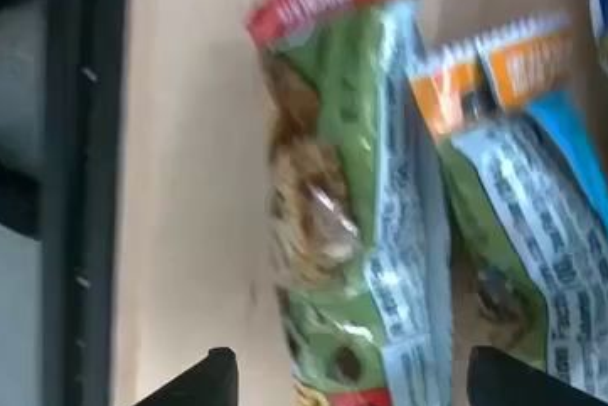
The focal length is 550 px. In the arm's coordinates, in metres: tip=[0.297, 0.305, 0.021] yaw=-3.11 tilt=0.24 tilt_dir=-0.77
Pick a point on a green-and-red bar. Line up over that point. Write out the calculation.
Green-and-red bar: pixel (351, 287)
Spot straight below the gripper: (369, 364)
Gap right in the picture ~ -0.004 m
Gap up in the picture ~ 0.017 m
Picture right, in the arm's axes = (cos(yaw), sin(yaw)) = (cos(-3.11), sin(-3.11)) = (-1.000, -0.032)
Picture up, in the arm's axes = (-sin(yaw), cos(yaw)) = (0.032, -1.000)
Move = gap right * picture right + gap up * picture up = -0.004 * (-1.000, -0.032) + 0.017 * (0.032, -1.000) = (0.005, -0.017) m
Goal = tip + move = (0.297, 0.305) + (0.005, -0.017) = (0.302, 0.288) m
Distance to move = sqrt(0.005**2 + (-0.017)**2) = 0.018 m
Already lined up (within 0.02 m)? 0.018 < 0.02, so yes
